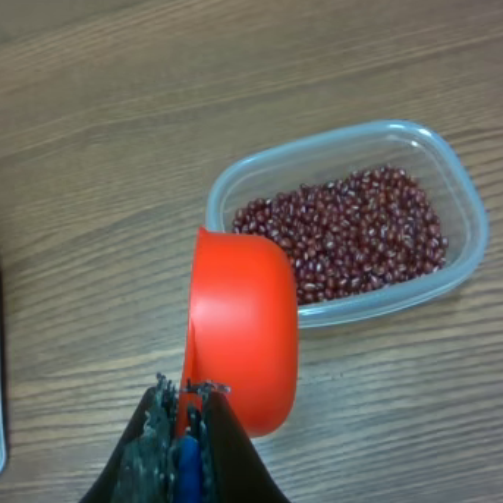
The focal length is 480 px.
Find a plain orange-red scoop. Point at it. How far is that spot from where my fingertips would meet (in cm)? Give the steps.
Where the fingertips would meet: at (197, 414), depth ≈ 9.5 cm
Plain orange-red scoop: at (242, 291), depth ≈ 11.7 cm
Ahead = object depth - fingertip depth = 11.7 - 9.5 = 2.2 cm
Right of the fingertips ≈ 1.1 cm
Down from the fingertips ≈ -2.2 cm
Straight-line distance = sqrt(ahead^2 + right^2 + down^2) = sqrt(2.2^2 + 1.1^2 + (-2.2)^2) = 3.3 cm
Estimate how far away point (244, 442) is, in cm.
7.0
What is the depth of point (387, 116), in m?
0.395
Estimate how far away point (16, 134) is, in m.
0.459
